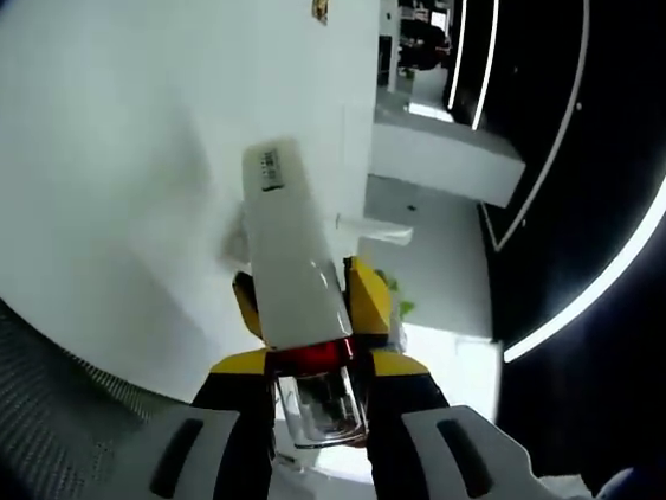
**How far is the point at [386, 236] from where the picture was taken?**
49.4 centimetres

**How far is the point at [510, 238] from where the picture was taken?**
283.6 centimetres

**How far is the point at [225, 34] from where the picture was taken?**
11.1 centimetres

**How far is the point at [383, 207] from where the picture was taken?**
347.8 centimetres

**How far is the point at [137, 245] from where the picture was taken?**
10.6 centimetres

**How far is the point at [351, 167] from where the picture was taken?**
74.5 centimetres

